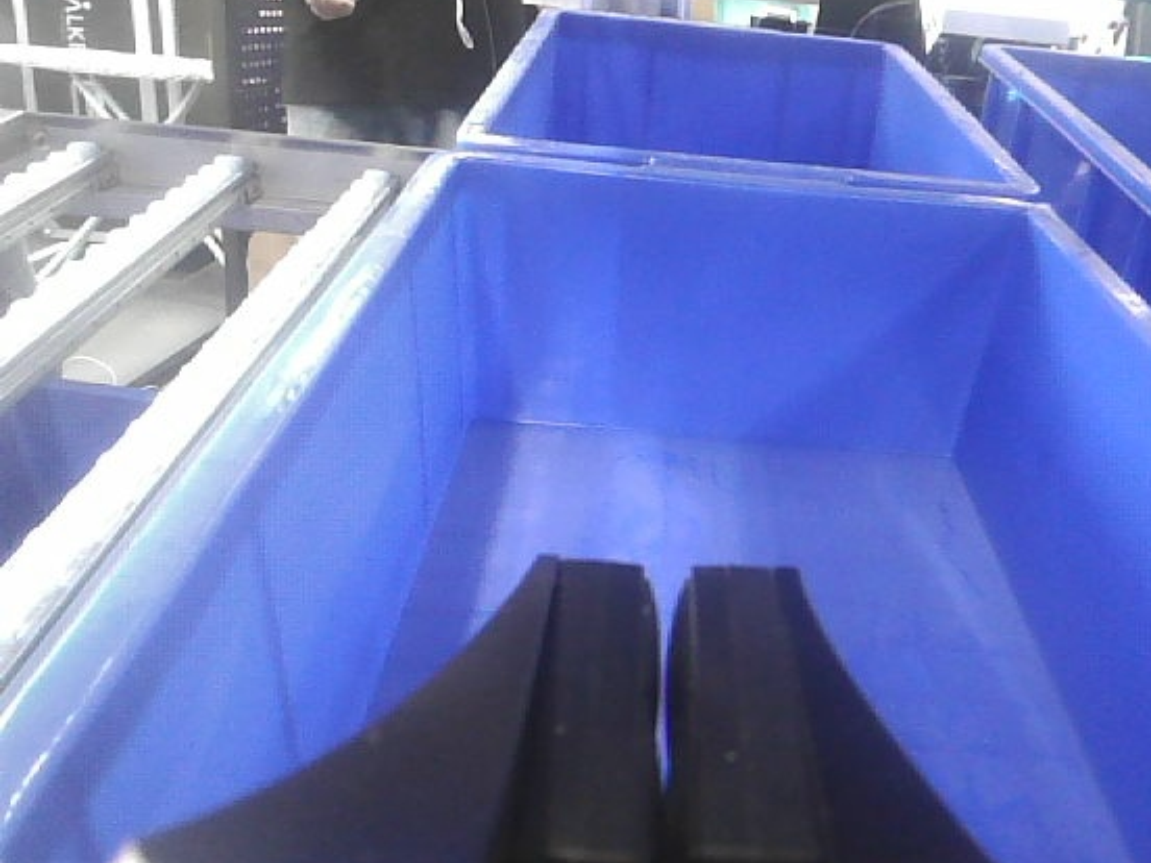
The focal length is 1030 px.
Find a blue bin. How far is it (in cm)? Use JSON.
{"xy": [609, 88], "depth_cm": 99.6}
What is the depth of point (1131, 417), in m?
0.435
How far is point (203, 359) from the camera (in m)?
0.675
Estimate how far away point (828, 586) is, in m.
0.528
